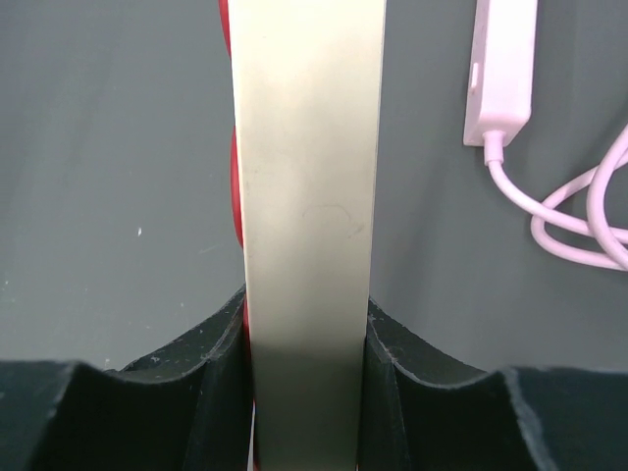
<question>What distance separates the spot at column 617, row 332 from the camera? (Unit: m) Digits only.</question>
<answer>0.208</answer>
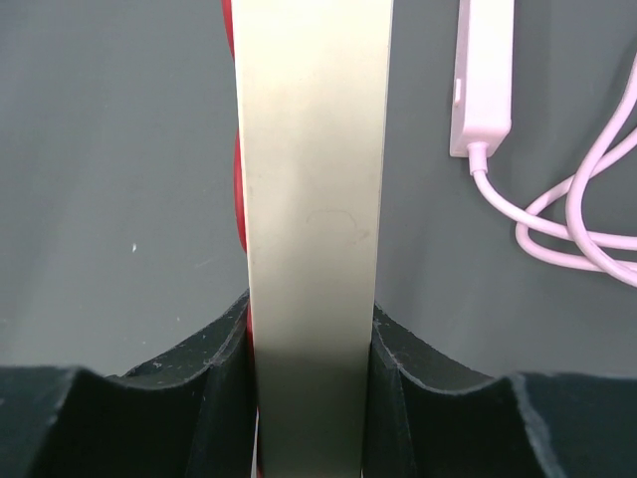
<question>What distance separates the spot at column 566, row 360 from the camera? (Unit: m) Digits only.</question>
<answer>0.223</answer>
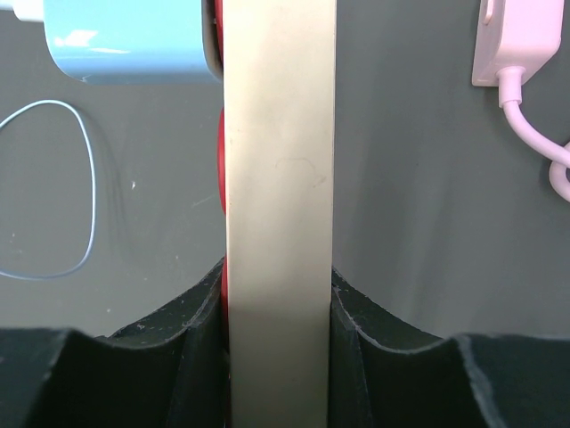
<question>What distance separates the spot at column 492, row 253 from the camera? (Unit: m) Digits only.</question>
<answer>0.197</answer>
